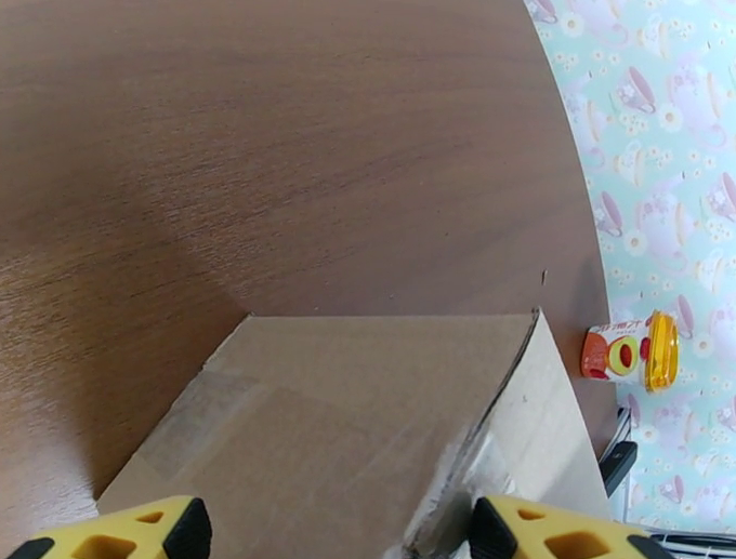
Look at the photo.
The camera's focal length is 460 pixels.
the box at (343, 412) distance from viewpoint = 12.4 cm
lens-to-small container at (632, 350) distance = 43.4 cm
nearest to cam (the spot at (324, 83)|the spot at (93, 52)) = the spot at (93, 52)
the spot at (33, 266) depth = 16.2 cm
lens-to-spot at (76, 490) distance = 16.4 cm
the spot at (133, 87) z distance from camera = 19.5 cm
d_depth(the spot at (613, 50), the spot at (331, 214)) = 22.4 cm
